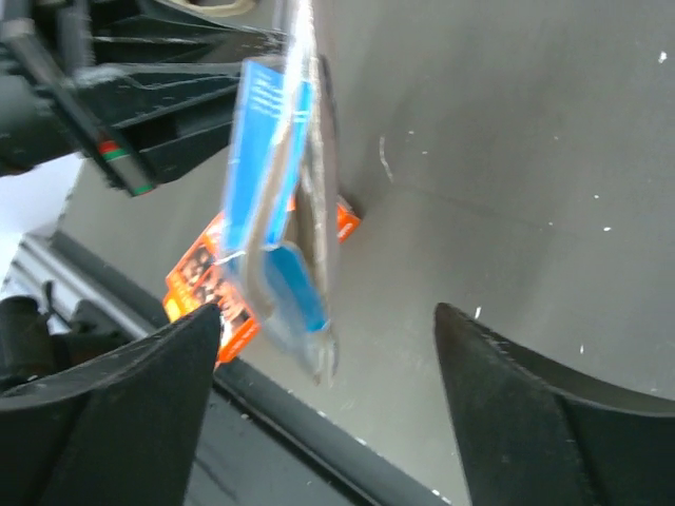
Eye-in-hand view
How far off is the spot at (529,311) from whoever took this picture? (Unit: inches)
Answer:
about 10.0 inches
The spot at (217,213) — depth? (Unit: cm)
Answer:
about 40.5 centimetres
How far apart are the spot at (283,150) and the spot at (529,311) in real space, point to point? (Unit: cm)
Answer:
about 21.0 centimetres
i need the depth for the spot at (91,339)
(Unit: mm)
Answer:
about 402 millimetres
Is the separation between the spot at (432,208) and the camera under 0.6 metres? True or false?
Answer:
true
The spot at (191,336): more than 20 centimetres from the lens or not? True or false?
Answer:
false
